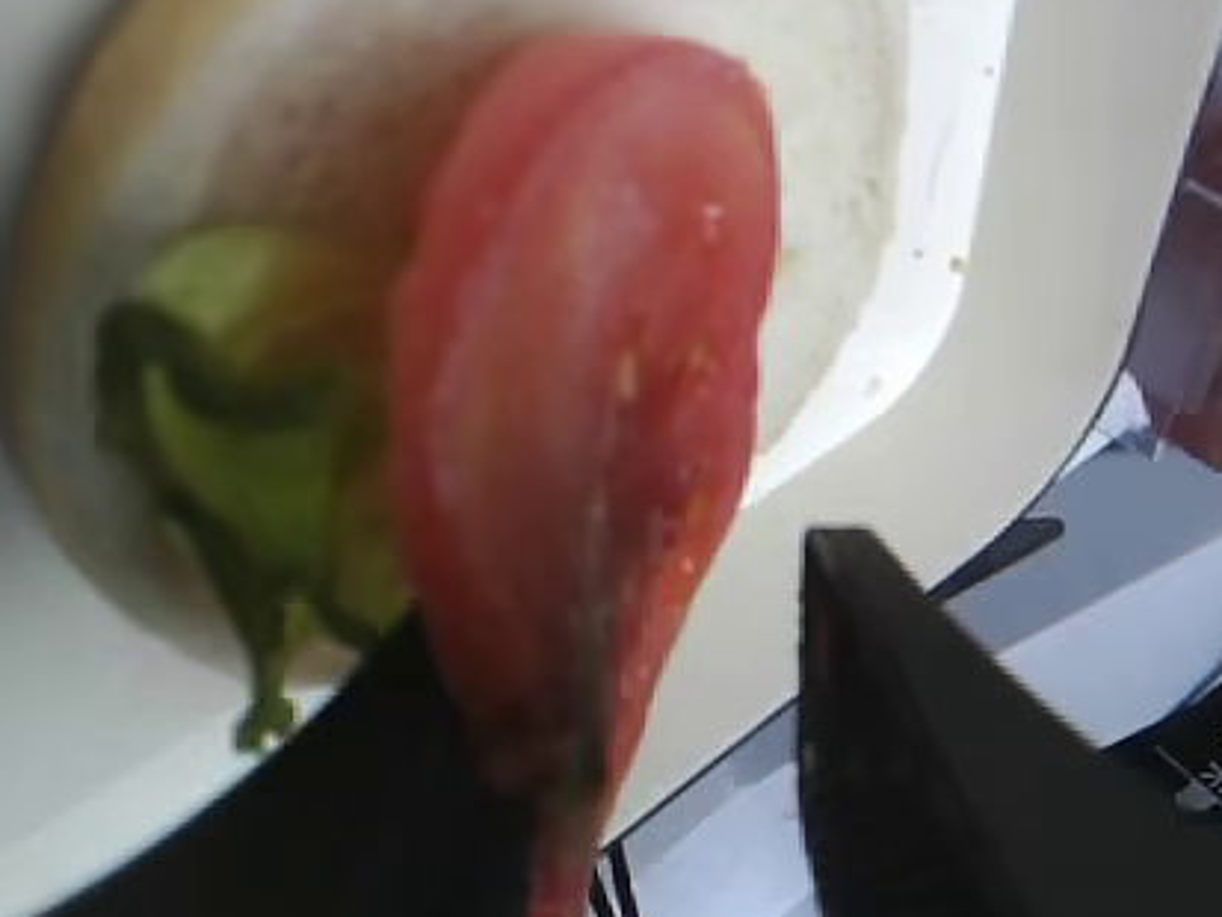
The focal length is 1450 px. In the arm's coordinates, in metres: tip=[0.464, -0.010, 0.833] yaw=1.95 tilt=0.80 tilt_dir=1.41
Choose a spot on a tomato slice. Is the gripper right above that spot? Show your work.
Tomato slice: pixel (593, 350)
Where the gripper would land: (389, 360)
Error right in the picture: about -0.005 m (measured in the arm's xy plane; from this camera angle, the point appears right of the landing spot)
Error up in the picture: about 0.033 m
Picture right, in the arm's axes = (cos(yaw), sin(yaw)) = (cos(1.95), sin(1.95)) = (-0.370, 0.929)
Picture up, in the arm's axes = (-sin(yaw), cos(yaw)) = (-0.929, -0.370)
Move = error right * picture right + error up * picture up = -0.005 * (-0.370, 0.929) + 0.033 * (-0.929, -0.370) = (-0.029, -0.017) m
Goal = tip + move = (0.464, -0.010) + (-0.029, -0.017) = (0.435, -0.027) m
Distance to move = sqrt((-0.029)^2 + (-0.017)^2) = 0.034 m
Lined up (within 0.02 m)? 0.034 >= 0.02, so no
